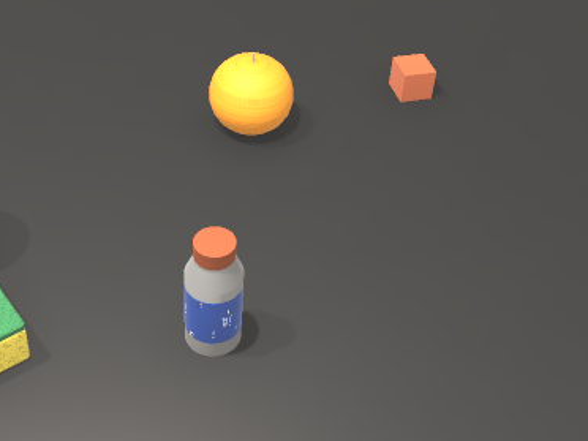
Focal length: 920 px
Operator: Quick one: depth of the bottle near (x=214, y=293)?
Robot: 64.7 centimeters
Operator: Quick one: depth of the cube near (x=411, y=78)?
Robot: 92.1 centimeters
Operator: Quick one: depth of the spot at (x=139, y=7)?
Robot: 103.9 centimeters
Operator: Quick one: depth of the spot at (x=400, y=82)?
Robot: 93.1 centimeters
